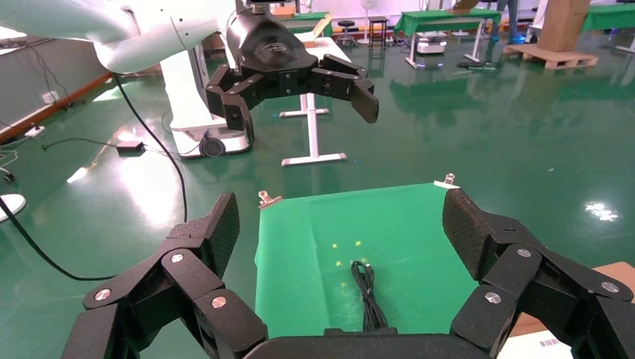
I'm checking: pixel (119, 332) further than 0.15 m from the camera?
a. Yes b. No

b.

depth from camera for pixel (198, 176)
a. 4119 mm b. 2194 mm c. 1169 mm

c.

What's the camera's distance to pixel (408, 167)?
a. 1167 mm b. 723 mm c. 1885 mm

a.

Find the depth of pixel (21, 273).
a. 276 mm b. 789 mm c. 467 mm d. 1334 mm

b.

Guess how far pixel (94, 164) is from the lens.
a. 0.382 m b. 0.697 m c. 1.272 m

c.

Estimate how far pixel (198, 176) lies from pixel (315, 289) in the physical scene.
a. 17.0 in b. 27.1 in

b.

